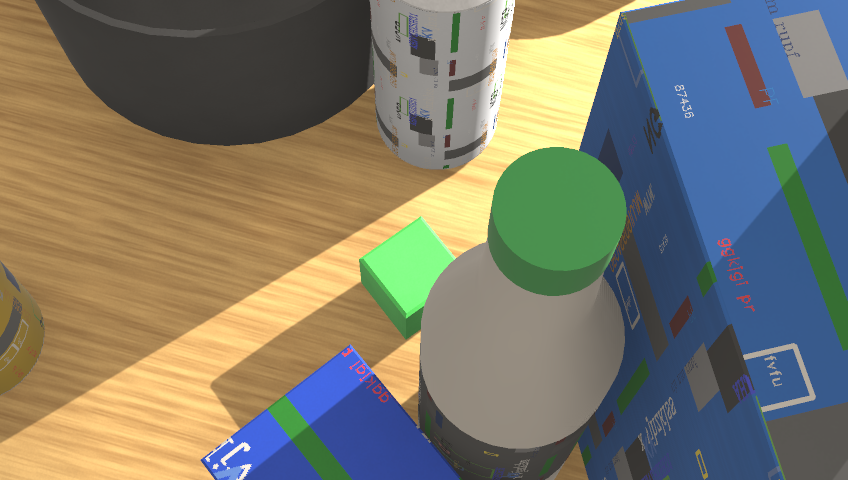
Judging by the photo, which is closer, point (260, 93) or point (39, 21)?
point (260, 93)

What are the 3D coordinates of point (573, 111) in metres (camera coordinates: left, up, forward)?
(-0.066, 0.057, 0.540)

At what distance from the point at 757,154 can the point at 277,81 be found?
0.796ft

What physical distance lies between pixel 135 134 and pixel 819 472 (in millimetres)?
356

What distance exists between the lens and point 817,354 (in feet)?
0.893

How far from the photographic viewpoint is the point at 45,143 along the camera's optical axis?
531 millimetres

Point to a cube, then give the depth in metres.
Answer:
(405, 273), 0.479 metres

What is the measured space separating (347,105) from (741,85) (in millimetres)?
266

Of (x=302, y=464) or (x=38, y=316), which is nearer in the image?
(x=302, y=464)

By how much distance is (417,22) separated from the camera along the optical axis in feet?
1.367

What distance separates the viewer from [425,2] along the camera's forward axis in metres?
0.407

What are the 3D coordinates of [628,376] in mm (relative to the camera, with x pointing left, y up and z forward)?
(-63, -42, 378)

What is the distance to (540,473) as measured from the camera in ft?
1.372

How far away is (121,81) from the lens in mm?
493

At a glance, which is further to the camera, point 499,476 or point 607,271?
point 499,476

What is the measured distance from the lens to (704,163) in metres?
0.289

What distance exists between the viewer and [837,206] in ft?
0.937

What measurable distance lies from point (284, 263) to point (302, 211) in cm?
2.5
